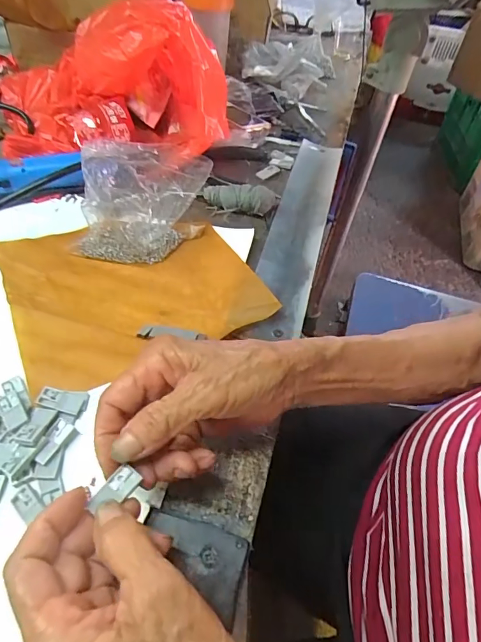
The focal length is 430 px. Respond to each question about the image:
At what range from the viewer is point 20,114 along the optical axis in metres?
0.520

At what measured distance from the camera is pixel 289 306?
36.3 cm

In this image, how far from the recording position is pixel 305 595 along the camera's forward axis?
400mm

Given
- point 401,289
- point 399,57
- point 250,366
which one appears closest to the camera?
point 250,366

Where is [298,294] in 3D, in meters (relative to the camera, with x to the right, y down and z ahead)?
(0.050, -0.023, 0.374)

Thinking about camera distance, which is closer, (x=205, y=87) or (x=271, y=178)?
(x=205, y=87)

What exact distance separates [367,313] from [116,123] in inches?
33.52

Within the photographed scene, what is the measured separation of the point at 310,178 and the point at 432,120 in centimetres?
226.9

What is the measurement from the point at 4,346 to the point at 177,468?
17.4 centimetres

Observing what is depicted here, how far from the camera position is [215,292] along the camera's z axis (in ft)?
1.226

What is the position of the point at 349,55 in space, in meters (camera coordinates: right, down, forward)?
(0.209, -0.506, 0.815)

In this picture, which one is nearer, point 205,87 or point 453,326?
point 453,326

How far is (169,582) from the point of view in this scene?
169 mm

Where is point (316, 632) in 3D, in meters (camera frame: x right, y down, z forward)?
(0.065, 0.266, 0.380)

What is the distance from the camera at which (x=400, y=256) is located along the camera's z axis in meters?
1.527

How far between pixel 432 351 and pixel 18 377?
0.950 feet

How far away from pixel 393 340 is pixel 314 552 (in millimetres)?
242

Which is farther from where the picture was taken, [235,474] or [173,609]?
[235,474]

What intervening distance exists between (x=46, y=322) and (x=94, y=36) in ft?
1.219

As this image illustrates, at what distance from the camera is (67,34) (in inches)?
24.14

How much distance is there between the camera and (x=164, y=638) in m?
0.158

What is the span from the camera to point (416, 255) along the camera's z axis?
5.008 feet

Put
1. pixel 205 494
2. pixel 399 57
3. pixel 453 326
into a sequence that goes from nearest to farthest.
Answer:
1. pixel 205 494
2. pixel 453 326
3. pixel 399 57
